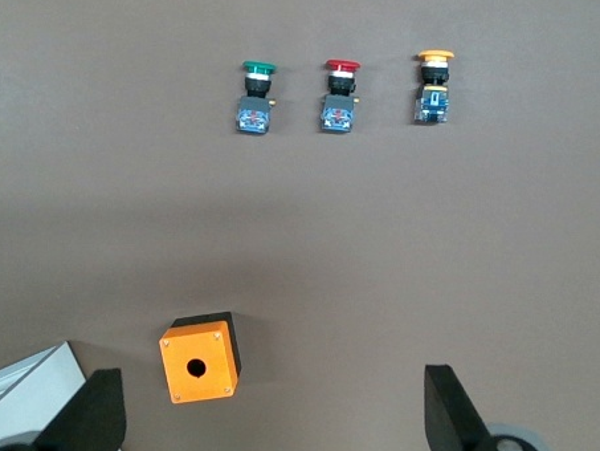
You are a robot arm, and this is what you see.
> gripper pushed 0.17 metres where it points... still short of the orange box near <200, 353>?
Yep.
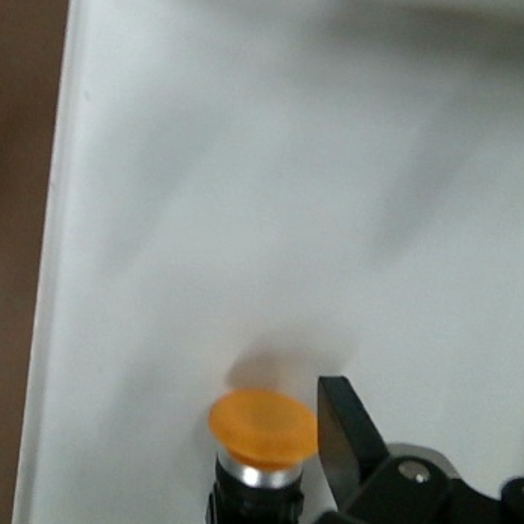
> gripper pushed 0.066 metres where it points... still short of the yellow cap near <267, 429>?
Nope.
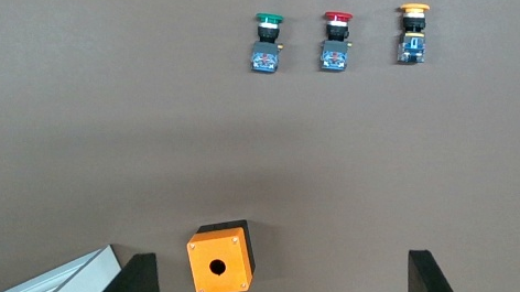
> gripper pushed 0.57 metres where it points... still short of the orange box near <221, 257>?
Nope.
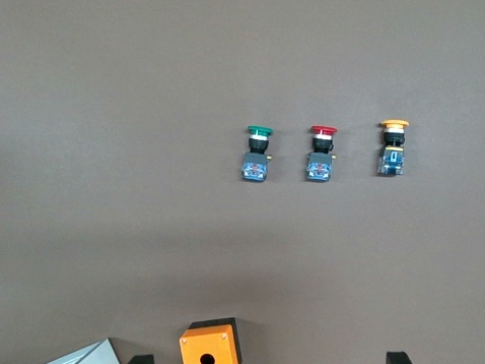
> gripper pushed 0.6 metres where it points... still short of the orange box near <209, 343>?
Nope.
